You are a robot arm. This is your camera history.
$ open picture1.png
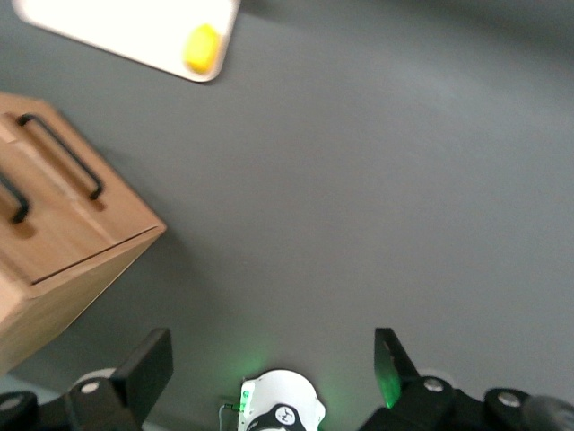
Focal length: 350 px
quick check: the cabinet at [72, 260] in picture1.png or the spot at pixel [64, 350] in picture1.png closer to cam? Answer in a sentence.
From the camera's viewpoint, the closer of the cabinet at [72, 260] in picture1.png and the spot at pixel [64, 350] in picture1.png is the cabinet at [72, 260] in picture1.png.
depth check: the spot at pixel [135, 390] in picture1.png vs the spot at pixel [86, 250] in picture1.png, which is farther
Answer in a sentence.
Comparing the spot at pixel [86, 250] in picture1.png and the spot at pixel [135, 390] in picture1.png, the more distant object is the spot at pixel [86, 250] in picture1.png.
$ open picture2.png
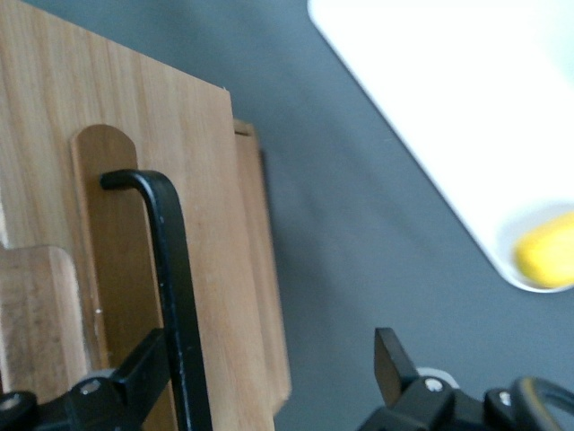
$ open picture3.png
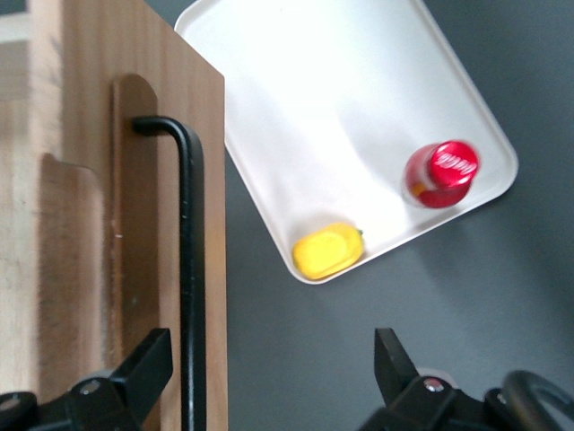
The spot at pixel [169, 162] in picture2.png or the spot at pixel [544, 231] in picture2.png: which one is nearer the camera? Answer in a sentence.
Looking at the spot at pixel [169, 162] in picture2.png and the spot at pixel [544, 231] in picture2.png, the camera sits closer to the spot at pixel [169, 162] in picture2.png.
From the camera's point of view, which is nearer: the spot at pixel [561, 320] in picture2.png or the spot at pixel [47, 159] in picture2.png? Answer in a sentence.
Of the two, the spot at pixel [561, 320] in picture2.png and the spot at pixel [47, 159] in picture2.png, the one nearest the camera is the spot at pixel [47, 159] in picture2.png.
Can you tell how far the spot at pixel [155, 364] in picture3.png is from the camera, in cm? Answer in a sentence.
The camera is separated from the spot at pixel [155, 364] in picture3.png by 12.3 centimetres.
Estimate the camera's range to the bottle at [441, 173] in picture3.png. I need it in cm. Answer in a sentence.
The picture puts the bottle at [441, 173] in picture3.png at a depth of 27.9 centimetres.
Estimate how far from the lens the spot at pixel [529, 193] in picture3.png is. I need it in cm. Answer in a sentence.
The distance from the camera to the spot at pixel [529, 193] in picture3.png comes out to 35.8 centimetres.
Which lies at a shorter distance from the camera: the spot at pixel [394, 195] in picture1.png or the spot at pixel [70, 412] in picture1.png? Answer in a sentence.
Between the spot at pixel [394, 195] in picture1.png and the spot at pixel [70, 412] in picture1.png, the lens is nearest to the spot at pixel [70, 412] in picture1.png.
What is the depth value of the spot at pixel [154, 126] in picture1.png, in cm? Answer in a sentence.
The spot at pixel [154, 126] in picture1.png sits 65.5 centimetres from the camera.
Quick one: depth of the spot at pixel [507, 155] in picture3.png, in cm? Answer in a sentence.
Measured from the camera, the spot at pixel [507, 155] in picture3.png is 36.2 centimetres away.
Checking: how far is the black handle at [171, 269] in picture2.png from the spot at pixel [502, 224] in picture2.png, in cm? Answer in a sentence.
The segment joining the black handle at [171, 269] in picture2.png and the spot at pixel [502, 224] in picture2.png has a length of 30.9 centimetres.
